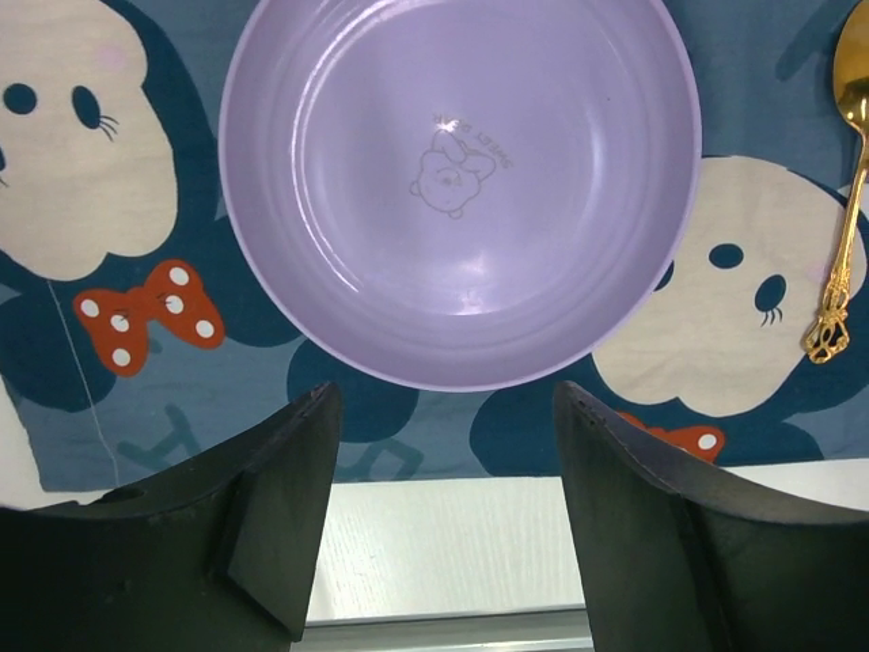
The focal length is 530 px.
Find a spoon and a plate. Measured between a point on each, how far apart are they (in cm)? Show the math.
Spoon: at (842, 258), depth ≈ 24.6 cm
Plate: at (459, 190), depth ≈ 24.4 cm
Difference across the image ≈ 18.3 cm
Depth difference = 24.6 - 24.4 = 0.2 cm
Distance = √(difference across the image² + depth difference²) = √(18.3² + 0.2²) = 18.3 cm
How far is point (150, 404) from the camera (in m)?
0.30
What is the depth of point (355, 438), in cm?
30.0
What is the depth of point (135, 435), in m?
0.31
